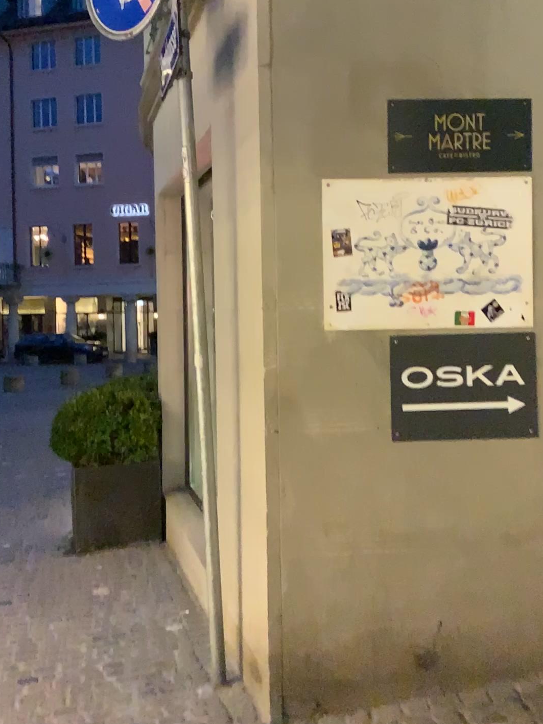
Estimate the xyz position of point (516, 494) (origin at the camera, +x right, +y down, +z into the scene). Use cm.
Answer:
(93, 50, 309)

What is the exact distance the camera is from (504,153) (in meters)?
3.00

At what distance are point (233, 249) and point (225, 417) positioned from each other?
68cm

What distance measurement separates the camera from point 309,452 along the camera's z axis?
3.05 m

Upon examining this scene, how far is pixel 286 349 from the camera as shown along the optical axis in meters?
3.03

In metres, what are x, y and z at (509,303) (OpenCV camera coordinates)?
(0.90, -0.22, 3.03)

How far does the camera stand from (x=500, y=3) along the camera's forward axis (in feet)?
9.72

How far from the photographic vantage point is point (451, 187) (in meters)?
3.00

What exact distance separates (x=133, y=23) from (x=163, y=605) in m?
3.00

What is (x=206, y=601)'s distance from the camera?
12.0 ft

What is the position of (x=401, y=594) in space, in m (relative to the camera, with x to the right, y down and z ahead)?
(0.49, 0.87, 3.09)

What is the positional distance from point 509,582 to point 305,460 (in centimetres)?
91

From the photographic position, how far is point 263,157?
298cm

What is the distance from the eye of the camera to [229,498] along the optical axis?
3.29 m

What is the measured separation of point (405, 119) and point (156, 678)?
257 cm

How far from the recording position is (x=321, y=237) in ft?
9.83

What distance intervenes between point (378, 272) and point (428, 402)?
52cm
